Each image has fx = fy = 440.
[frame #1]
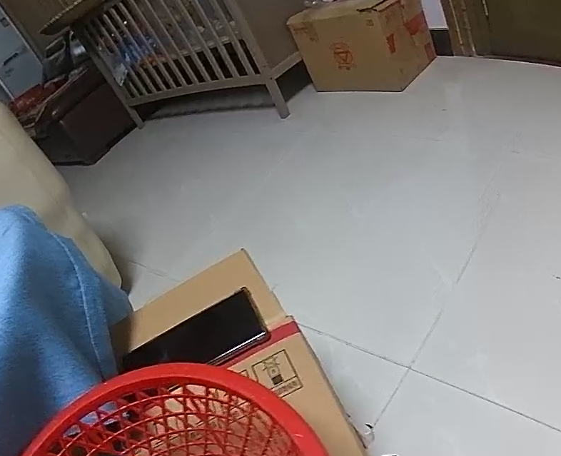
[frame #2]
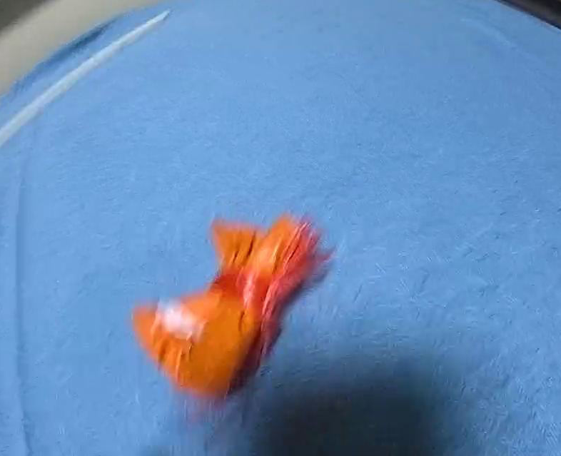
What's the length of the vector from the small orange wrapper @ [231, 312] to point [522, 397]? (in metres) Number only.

0.10

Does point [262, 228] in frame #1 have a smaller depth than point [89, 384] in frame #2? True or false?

false

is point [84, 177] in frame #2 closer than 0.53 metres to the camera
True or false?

true

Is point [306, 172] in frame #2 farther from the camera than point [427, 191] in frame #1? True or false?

false

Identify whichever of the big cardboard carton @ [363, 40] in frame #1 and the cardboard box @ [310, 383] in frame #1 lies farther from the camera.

big cardboard carton

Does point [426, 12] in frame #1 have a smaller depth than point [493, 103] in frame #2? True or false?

false

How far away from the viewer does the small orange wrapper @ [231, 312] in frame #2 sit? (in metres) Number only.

0.15

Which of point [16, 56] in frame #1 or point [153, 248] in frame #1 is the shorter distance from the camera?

point [153, 248] in frame #1

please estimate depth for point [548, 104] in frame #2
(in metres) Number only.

0.22

